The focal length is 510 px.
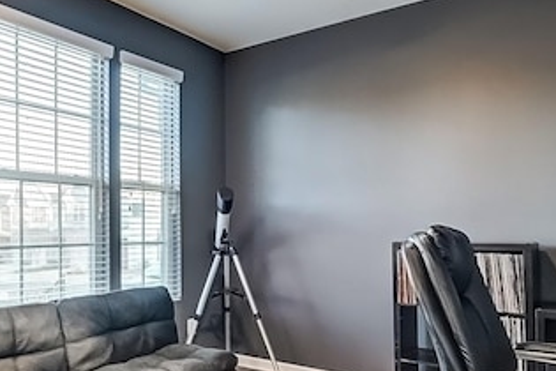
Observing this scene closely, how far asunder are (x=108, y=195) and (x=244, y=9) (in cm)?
168

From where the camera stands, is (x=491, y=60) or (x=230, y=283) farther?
(x=230, y=283)

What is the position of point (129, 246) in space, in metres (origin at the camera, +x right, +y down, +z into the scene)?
(-1.12, 0.46, 3.77)

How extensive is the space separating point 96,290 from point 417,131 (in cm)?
253

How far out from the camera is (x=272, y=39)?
4475mm

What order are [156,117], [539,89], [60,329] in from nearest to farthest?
[60,329]
[539,89]
[156,117]

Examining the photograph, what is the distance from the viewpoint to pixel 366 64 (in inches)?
157

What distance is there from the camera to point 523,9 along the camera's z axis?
3.43 m

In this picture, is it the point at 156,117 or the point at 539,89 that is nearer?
the point at 539,89

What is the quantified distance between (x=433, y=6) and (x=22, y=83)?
277cm

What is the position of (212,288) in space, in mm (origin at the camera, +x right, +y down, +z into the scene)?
(-569, 899, 4341)

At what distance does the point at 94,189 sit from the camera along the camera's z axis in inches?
139

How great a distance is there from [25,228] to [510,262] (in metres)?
2.93

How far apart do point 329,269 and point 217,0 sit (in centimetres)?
215

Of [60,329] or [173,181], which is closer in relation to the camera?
[60,329]

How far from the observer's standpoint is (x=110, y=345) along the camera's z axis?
304cm

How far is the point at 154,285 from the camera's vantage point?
154 inches

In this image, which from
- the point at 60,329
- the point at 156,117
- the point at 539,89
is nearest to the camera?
the point at 60,329

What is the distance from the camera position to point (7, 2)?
10.0 ft

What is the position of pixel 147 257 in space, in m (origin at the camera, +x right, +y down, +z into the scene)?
(-1.02, 0.56, 3.92)

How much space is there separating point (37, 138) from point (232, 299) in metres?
2.13

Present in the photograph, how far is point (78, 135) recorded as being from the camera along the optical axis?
345cm

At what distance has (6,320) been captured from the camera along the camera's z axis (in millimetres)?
2633
